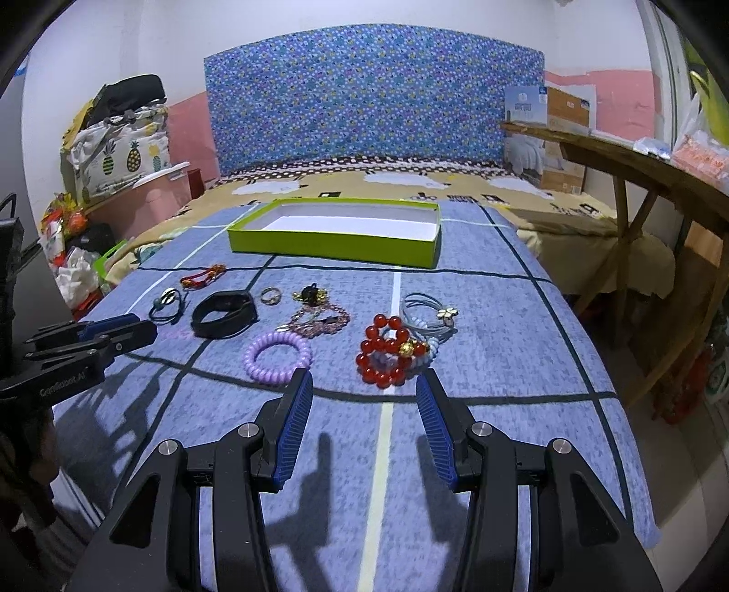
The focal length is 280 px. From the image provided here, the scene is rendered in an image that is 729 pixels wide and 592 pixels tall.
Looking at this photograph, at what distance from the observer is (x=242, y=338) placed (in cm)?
22.1

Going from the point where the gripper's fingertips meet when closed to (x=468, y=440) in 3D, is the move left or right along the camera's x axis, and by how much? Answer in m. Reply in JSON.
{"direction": "right", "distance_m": 0.030}

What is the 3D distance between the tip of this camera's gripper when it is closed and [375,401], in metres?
0.05

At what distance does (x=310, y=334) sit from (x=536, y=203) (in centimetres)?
96.2

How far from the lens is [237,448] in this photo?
66 mm

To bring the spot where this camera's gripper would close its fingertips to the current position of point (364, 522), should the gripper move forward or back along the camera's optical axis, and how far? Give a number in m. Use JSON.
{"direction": "back", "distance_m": 0.022}

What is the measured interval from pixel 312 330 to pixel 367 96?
4.825 ft

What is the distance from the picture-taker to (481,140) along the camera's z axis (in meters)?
1.27

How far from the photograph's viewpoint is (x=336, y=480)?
0.13 metres

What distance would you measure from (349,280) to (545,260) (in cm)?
58.4

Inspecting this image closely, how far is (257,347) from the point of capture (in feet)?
0.68

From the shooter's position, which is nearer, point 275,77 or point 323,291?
point 323,291

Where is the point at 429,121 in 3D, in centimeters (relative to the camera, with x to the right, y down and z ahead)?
(35.9, -98.7, 124.0)

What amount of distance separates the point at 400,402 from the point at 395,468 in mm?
45

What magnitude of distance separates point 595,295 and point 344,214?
2.452 feet

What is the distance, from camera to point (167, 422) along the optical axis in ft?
0.48

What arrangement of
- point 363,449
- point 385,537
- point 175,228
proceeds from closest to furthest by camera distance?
1. point 385,537
2. point 363,449
3. point 175,228

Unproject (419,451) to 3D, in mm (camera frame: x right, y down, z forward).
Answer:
(32, 81, 139)

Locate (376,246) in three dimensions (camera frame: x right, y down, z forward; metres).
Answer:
(0.015, -0.066, 0.304)

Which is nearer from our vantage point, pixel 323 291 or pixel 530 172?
pixel 323 291

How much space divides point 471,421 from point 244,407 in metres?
0.14

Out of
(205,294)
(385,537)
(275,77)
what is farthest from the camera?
(275,77)

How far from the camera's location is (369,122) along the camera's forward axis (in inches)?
49.78

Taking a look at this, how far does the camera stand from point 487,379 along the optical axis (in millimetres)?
177

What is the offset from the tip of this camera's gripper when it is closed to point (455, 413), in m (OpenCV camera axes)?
(0.029, -0.001, -0.045)

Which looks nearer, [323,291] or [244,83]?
[323,291]

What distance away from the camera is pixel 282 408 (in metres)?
0.09
